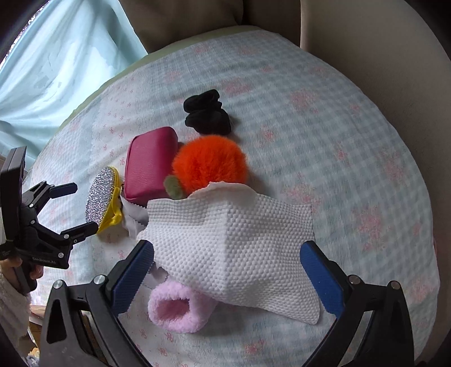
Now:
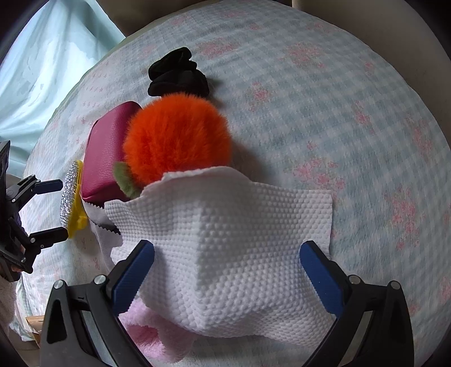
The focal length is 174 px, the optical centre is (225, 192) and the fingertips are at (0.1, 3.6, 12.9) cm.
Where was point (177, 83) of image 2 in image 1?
[209, 121]
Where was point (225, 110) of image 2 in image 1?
[242, 145]
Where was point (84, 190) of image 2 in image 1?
[129, 192]
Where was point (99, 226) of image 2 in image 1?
[138, 222]
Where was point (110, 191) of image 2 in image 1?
[153, 195]
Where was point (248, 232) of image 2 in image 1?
[258, 226]
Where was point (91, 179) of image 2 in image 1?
[135, 185]
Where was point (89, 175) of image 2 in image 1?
[134, 182]
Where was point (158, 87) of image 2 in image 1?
[193, 122]
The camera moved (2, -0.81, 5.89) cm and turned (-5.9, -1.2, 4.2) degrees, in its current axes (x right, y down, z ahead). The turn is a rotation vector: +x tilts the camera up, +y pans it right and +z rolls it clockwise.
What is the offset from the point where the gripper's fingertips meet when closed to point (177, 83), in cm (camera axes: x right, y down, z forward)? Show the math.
Same point in image 1: (209, 121)
Lens distortion: too large to triangulate
Depth by eye: about 12.4 cm
Right of the camera: about -4.2 cm
Down from the camera: about -9.4 cm
Offset = (right, down, depth) - fingertips = (-4.2, -9.4, 12.4) - (0.1, 3.6, 12.9) = (-4.3, -13.0, -0.5) cm
Between the fingers? no
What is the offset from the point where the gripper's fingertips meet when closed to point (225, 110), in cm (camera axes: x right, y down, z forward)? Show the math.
Same point in image 1: (242, 145)
Lens distortion: too large to triangulate
Depth by eye: about 14.1 cm
Right of the camera: about 0.0 cm
Down from the camera: about -7.3 cm
Offset = (right, down, depth) - fingertips = (0.0, -7.3, 14.1) - (0.1, 3.6, 12.9) = (-0.1, -10.9, 1.2) cm
Between the fingers? no
